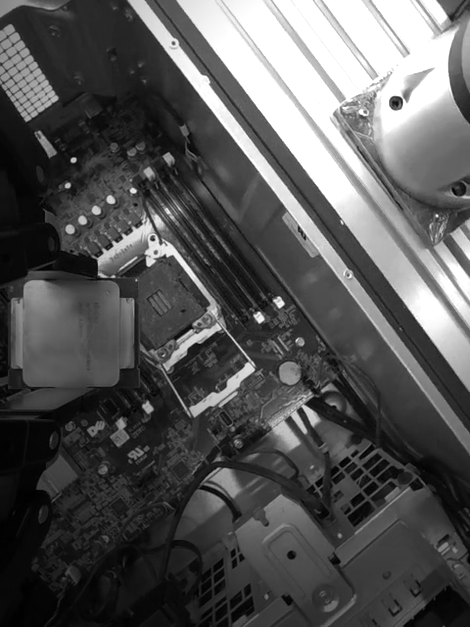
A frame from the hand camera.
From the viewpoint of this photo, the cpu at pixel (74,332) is 15 cm away.
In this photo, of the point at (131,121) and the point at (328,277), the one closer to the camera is the point at (328,277).
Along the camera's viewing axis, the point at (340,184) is 36 cm out.
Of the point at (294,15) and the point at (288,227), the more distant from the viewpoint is the point at (294,15).
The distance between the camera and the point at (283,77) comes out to 36 cm.
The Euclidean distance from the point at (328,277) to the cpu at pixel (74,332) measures 13 cm.
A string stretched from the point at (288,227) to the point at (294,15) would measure 26 cm.
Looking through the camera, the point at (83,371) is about 15 cm away.
